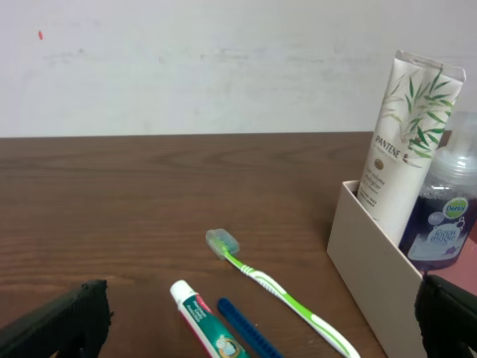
[request] To aim at the bottle near (425, 83), must I shift up or down in what my camera sees?
[reply] Up
[request] Is the tool tip left of the bottle near (425, 83)?
[reply] Yep
[request] What's the along-axis gap between the gripper tips and the bottle near (425, 83)?
[reply] 165 millimetres
